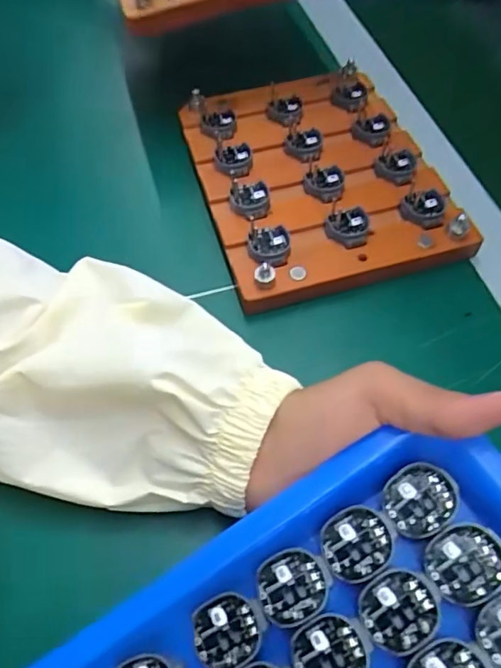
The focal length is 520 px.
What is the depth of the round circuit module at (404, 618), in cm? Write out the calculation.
Opposite edges: (398, 570), (398, 656)
Physical size: about 3.1 cm
Size in the image = 656 - 570 = 86 px
Distance from the camera = focal length * physical size / size in the image = 520 * 3.1 / 86 = 18.7 cm
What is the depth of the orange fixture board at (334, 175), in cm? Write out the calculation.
Opposite edges: (238, 297), (481, 233)
Physical size: about 16.8 cm
Size in the image = sqrt((481 - 238)^2 + (297 - 233)^2) = 251 px
Distance from the camera = focal length * physical size / size in the image = 520 * 16.8 / 251 = 34.8 cm
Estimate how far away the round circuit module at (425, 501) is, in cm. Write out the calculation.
Opposite edges: (419, 462), (419, 539)
Physical size: about 3.0 cm
Size in the image = 539 - 462 = 77 px
Distance from the camera = focal length * physical size / size in the image = 520 * 3.0 / 77 = 20.3 cm
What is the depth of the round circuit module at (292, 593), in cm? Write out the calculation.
Opposite edges: (291, 549), (291, 628)
Physical size: about 3.1 cm
Size in the image = 628 - 549 = 79 px
Distance from the camera = focal length * physical size / size in the image = 520 * 3.1 / 79 = 20.4 cm
